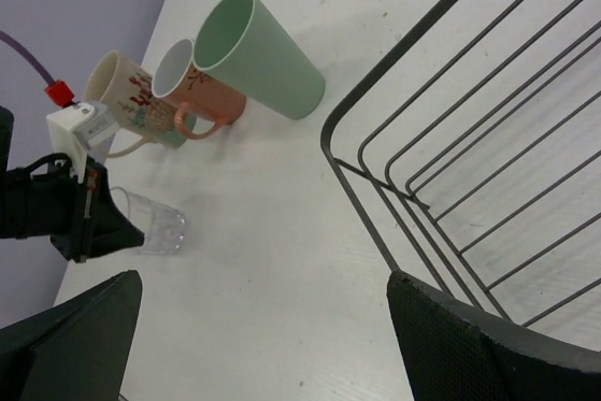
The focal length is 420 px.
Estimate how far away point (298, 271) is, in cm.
40.8
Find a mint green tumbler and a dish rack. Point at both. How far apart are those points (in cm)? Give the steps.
Mint green tumbler: at (246, 51), depth ≈ 37.6 cm
Dish rack: at (483, 161), depth ≈ 31.7 cm
Gap across the image ≈ 21.0 cm
Depth gap = 37.6 − 31.7 = 5.9 cm
Total distance = √(gap across the image² + depth gap²) = √(21.0² + 5.9²) = 21.8 cm
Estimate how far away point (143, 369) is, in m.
0.53
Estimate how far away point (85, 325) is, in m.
0.10
